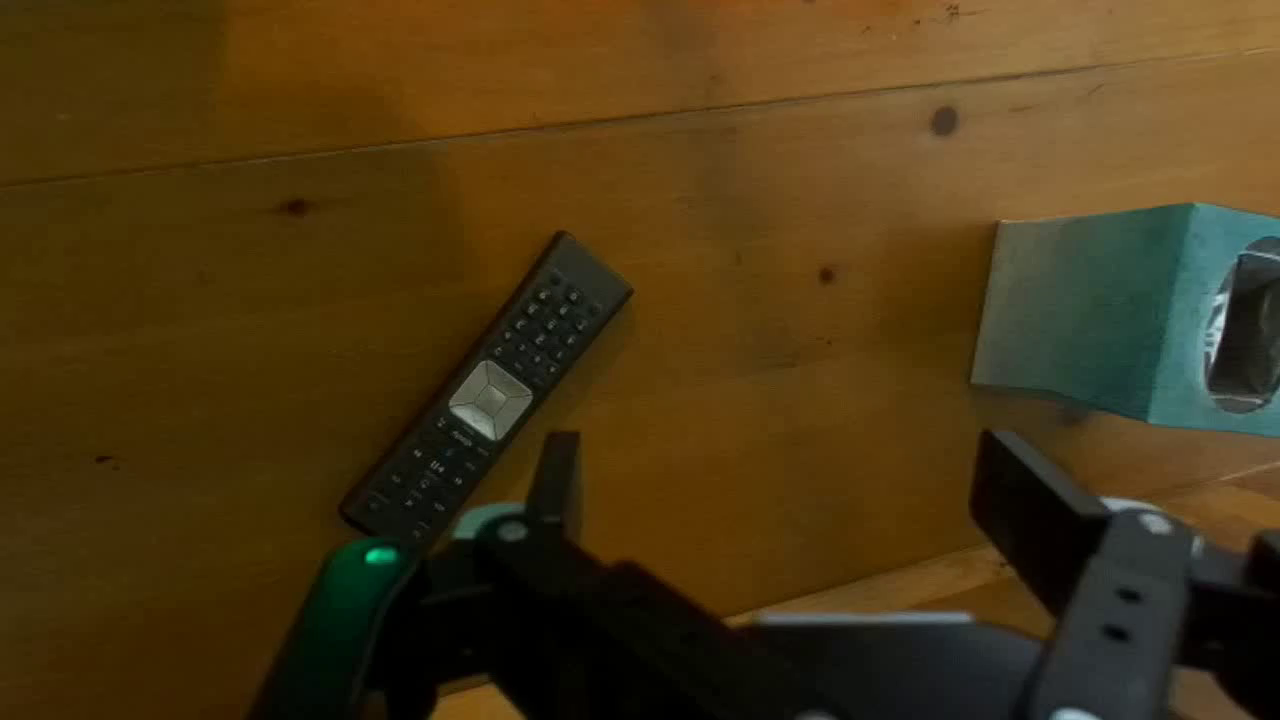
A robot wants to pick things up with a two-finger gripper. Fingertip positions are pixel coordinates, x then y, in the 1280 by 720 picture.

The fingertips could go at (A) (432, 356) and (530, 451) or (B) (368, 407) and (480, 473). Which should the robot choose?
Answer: A

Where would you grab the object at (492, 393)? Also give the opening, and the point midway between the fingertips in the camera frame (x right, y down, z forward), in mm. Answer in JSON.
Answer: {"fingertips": [[435, 359], [537, 434]], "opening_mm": 70, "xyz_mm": [-87, 18, 407]}

